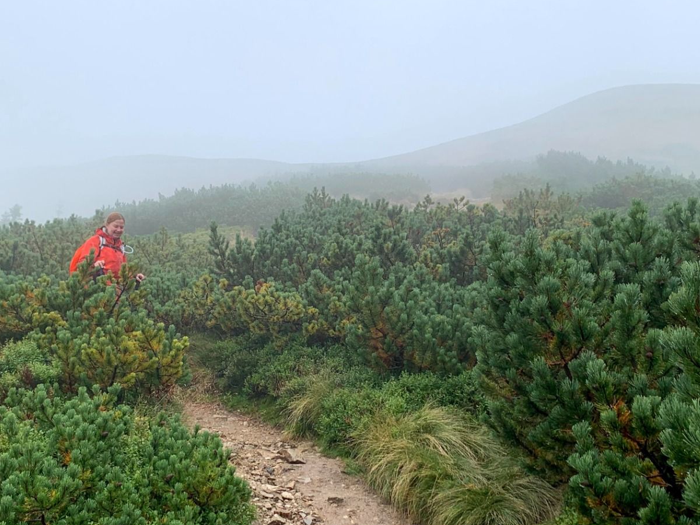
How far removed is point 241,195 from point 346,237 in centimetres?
2011

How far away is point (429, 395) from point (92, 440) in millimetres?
4436

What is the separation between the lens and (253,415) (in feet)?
29.4

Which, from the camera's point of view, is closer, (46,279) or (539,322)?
(539,322)

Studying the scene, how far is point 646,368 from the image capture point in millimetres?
4422

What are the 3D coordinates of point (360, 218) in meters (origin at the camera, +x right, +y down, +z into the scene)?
(0.23, -1.20, 16.89)

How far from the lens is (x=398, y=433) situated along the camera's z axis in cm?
694

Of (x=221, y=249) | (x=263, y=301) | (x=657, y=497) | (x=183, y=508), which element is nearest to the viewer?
(x=657, y=497)

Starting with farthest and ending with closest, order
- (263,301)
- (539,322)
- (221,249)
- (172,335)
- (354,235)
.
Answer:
(354,235), (221,249), (263,301), (172,335), (539,322)

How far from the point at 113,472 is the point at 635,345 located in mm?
3777

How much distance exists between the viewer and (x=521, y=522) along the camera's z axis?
5.41 meters

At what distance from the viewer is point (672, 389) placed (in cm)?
399

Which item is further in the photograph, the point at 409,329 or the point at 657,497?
the point at 409,329

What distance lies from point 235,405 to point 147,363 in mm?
2379

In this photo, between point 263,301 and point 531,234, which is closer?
point 531,234

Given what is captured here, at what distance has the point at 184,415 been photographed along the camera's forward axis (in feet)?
27.4

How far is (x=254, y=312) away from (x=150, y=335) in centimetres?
285

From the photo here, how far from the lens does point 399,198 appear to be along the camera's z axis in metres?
33.2

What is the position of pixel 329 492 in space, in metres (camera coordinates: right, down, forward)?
(-0.24, 2.51, 6.48)

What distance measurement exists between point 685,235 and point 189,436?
5059mm

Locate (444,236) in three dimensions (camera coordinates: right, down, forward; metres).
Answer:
(2.33, -0.63, 15.60)

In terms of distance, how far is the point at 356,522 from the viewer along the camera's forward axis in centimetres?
587

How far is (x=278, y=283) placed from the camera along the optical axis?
11.7m
